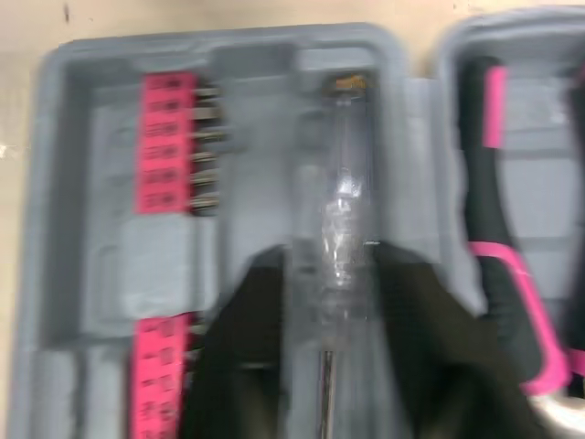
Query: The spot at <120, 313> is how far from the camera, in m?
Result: I'd estimate 0.121 metres.
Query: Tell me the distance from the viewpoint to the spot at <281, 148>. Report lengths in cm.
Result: It's about 12.2 centimetres away.
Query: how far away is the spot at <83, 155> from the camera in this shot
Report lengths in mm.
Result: It's roughly 125 millimetres from the lens.
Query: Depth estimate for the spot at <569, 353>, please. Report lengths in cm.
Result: 10.0 centimetres.
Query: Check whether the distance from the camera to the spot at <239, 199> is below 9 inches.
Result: Yes.
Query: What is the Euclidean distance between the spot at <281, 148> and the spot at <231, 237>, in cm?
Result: That's roughly 3.5 centimetres.
